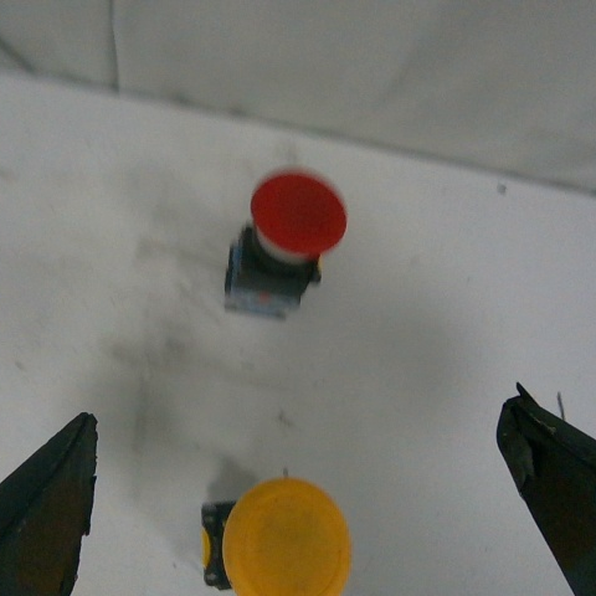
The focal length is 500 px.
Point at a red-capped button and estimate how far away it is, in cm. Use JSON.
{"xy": [298, 215], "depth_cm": 18.5}
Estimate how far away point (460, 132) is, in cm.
28.0
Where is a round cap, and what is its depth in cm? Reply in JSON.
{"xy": [286, 538], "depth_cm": 13.9}
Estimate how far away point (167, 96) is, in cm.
27.9
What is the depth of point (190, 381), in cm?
22.7
